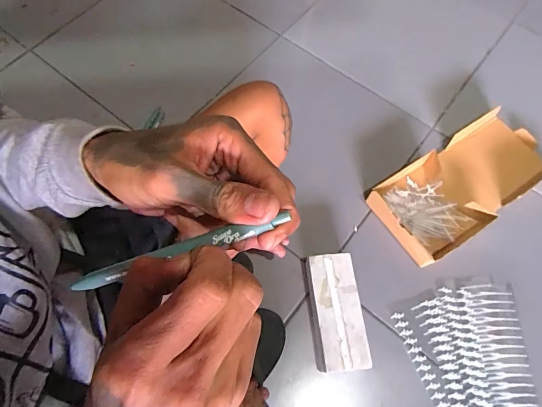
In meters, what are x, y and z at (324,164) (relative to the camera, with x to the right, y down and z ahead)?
(0.099, -0.072, 0.695)

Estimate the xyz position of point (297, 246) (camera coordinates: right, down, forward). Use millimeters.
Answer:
(46, 75, 653)

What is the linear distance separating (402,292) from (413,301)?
0.87 inches

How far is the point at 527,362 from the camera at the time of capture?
0.608 m

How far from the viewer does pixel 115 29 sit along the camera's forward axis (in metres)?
0.858

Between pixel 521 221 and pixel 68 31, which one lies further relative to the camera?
pixel 68 31

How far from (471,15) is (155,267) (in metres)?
0.990

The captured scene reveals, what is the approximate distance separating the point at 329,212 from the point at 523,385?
0.405 metres

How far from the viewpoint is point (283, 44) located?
846 mm

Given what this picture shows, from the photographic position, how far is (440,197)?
711 mm

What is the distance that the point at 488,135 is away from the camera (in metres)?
0.759

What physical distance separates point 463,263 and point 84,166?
64.1 cm

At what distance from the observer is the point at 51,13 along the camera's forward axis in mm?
889

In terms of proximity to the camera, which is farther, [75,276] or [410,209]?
[410,209]

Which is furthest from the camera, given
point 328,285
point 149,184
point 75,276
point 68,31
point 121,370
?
point 68,31

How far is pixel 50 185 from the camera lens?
26.9 centimetres

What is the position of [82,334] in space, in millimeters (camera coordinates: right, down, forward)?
(-221, 153, 422)

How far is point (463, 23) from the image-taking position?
0.877 metres

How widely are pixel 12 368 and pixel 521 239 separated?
0.780 metres

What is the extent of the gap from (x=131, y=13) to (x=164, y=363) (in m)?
0.936

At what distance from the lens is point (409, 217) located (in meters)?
0.691

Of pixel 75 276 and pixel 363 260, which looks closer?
pixel 75 276

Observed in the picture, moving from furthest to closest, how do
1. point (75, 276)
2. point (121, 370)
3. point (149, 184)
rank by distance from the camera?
point (75, 276) → point (149, 184) → point (121, 370)
